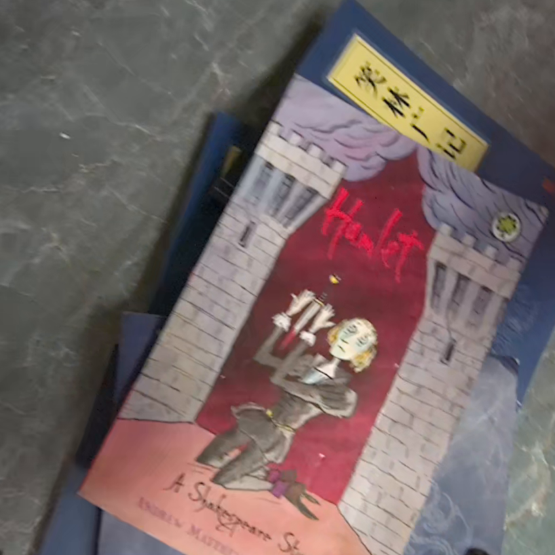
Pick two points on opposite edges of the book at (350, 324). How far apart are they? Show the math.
Actual size ≈ 12.9 cm
Edge pixels: (207, 245), (472, 391)
Apparent size = sqrt((472 - 207)^2 + (391 - 245)^2) = 303 px
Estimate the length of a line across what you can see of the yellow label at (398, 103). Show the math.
Actual size ≈ 9.3 cm
Edge pixels: (340, 55), (476, 169)
Apparent size = sqrt((476 - 340)^2 + (169 - 55)^2) = 177 px
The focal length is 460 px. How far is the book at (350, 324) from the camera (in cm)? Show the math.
Depth = focal length * actual size / apparent size = 460 * 12.9 / 303 = 19.6 cm
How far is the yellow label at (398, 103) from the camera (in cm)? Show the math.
Depth = focal length * actual size / apparent size = 460 * 9.3 / 177 = 24.2 cm
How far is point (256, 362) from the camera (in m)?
0.198
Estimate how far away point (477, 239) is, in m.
0.208
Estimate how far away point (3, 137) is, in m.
0.226
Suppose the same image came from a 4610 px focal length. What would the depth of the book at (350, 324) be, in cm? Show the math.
Depth = focal length * actual size / apparent size = 4610 * 12.9 / 303 = 196.3 cm
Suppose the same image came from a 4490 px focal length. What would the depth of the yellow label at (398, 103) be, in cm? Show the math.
Depth = focal length * actual size / apparent size = 4490 * 9.3 / 177 = 235.9 cm
